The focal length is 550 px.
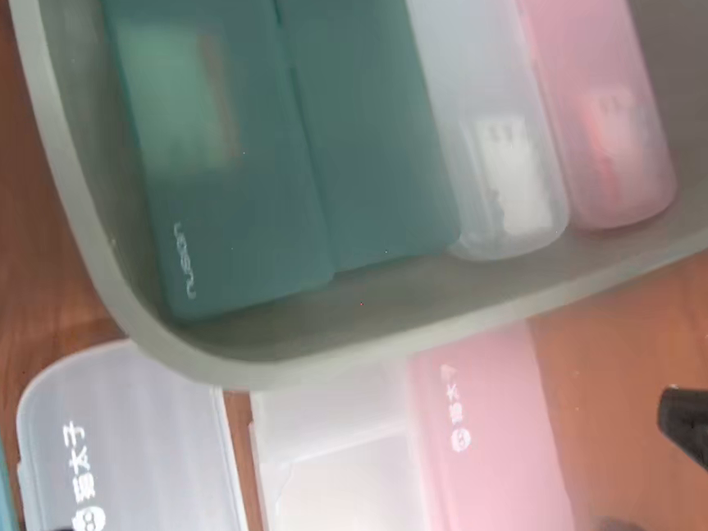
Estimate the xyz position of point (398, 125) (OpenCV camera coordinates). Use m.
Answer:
(0.021, -0.063, 0.262)

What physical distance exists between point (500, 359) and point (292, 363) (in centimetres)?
12.9

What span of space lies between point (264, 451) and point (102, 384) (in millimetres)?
71

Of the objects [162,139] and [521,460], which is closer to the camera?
[162,139]

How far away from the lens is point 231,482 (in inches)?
9.14

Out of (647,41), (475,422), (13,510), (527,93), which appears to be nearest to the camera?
(13,510)

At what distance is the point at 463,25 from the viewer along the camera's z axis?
0.956 feet

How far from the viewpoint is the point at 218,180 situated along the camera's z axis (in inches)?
8.82

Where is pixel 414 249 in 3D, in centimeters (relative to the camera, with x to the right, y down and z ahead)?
(2.8, -0.8, 25.7)

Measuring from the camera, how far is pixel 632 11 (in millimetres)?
338

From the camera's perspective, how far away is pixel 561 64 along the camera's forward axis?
308 millimetres

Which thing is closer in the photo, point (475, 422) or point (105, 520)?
point (105, 520)

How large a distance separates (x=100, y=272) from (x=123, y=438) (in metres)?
0.076

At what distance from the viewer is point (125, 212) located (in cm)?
21.0

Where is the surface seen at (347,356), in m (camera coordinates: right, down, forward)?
(-0.003, 0.030, 0.201)

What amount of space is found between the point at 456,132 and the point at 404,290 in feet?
0.270

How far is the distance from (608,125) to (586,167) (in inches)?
1.12

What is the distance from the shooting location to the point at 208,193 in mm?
222

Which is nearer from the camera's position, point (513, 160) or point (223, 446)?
point (223, 446)

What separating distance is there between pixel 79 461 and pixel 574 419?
0.812 ft

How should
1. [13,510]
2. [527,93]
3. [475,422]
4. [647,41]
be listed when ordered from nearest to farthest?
[13,510] < [475,422] < [527,93] < [647,41]

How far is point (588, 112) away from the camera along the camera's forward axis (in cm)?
30.9

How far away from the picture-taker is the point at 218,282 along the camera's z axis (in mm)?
218
